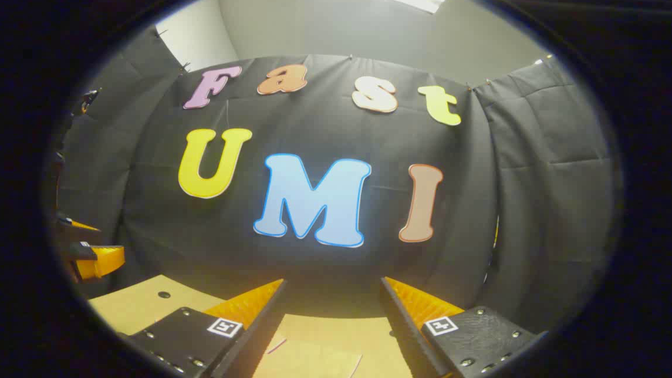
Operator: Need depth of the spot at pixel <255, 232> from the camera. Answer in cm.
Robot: 56.5
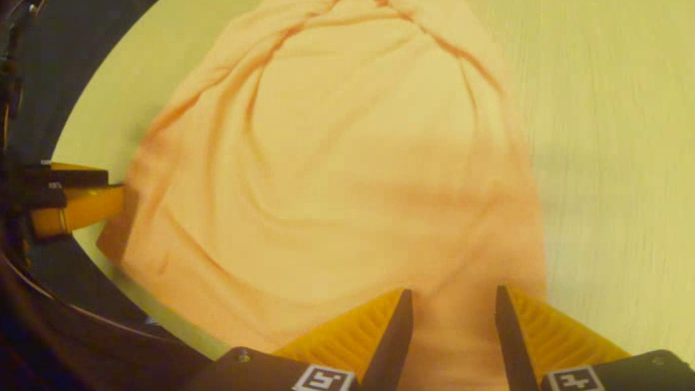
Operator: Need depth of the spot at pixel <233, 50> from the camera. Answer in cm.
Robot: 26.6
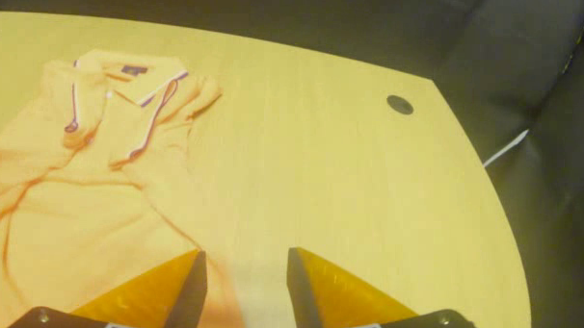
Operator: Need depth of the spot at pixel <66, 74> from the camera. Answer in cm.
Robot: 32.3
